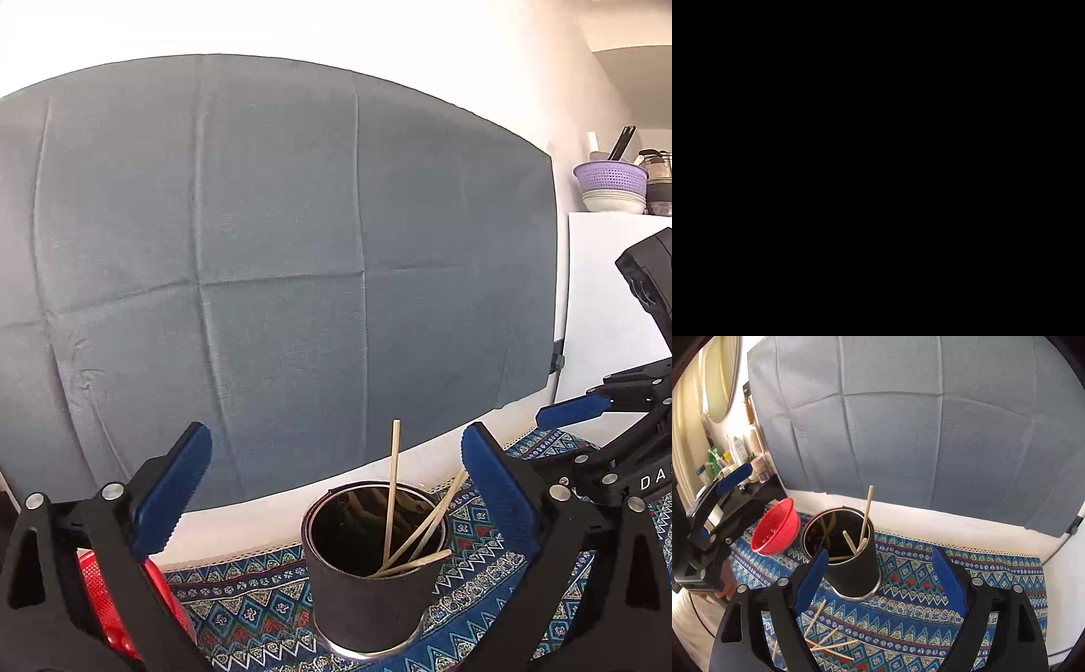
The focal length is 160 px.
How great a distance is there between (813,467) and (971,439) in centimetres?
44.4

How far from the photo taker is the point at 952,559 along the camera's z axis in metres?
0.33

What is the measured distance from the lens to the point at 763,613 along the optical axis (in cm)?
24.1

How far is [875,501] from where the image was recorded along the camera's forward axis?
485 millimetres

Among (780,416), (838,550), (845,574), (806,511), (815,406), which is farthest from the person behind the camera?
(806,511)

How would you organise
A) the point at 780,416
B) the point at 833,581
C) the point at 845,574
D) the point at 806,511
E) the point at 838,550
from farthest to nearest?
the point at 806,511 → the point at 780,416 → the point at 838,550 → the point at 833,581 → the point at 845,574

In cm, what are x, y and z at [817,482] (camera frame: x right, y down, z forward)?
(-20.4, -8.6, 50.8)

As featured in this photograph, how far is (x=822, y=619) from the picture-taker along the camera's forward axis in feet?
0.83

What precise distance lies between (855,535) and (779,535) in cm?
18.9

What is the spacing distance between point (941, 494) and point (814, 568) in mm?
365

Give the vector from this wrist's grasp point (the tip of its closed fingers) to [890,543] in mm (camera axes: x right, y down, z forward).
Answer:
(30, 48, 249)

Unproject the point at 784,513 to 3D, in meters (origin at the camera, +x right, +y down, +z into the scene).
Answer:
(-0.287, 0.016, 0.430)

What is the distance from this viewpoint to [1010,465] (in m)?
0.26

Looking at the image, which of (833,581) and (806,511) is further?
(806,511)

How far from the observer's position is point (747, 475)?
0.486 ft

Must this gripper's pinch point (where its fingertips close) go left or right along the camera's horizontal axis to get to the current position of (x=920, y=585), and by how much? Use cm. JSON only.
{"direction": "right", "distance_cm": 8.9}

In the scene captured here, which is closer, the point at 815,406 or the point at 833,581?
the point at 833,581

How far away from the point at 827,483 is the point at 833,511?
277mm

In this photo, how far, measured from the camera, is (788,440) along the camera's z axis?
0.41 meters

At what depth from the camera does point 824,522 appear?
9.78 inches

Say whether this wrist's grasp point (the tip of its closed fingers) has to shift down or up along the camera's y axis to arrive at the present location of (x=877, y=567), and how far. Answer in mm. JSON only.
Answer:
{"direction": "down", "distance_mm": 68}

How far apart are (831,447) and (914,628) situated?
0.46 m

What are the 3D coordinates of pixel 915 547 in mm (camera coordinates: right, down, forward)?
(91, 93, 366)

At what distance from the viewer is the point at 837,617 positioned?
0.839 ft

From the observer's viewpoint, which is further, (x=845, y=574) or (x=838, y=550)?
(x=838, y=550)

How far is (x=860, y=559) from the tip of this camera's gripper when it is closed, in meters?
0.07

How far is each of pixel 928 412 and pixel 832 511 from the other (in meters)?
0.26
